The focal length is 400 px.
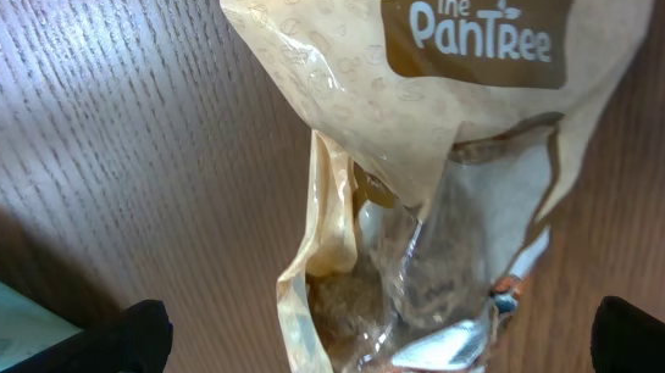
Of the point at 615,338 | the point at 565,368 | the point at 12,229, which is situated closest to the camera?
the point at 615,338

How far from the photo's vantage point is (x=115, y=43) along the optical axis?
0.467 feet

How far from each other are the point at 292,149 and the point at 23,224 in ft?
0.38

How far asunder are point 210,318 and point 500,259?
140 millimetres

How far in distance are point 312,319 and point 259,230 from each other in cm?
4.7

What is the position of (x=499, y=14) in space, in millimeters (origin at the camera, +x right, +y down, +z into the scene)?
(50, -52, 115)

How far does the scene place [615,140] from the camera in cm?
16.3

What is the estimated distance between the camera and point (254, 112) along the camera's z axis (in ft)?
0.51

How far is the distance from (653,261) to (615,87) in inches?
3.94

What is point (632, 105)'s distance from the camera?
0.515 feet

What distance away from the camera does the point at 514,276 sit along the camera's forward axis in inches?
7.32

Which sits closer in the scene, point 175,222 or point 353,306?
point 353,306

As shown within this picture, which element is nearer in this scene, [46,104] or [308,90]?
[308,90]

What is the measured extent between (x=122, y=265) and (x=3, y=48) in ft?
0.31

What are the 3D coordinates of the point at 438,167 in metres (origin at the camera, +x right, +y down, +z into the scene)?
(0.031, -0.006, 0.115)

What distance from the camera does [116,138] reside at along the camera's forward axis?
0.514ft

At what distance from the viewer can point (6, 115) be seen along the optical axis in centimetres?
15.2

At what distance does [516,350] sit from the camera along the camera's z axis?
213 mm

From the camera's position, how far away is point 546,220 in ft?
0.58

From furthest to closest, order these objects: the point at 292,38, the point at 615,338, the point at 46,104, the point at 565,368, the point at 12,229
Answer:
the point at 565,368
the point at 12,229
the point at 46,104
the point at 292,38
the point at 615,338

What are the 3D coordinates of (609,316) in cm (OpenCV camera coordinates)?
(6.0, 2.8, 8.2)

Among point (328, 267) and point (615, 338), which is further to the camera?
point (328, 267)

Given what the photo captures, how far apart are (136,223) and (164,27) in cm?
8.1
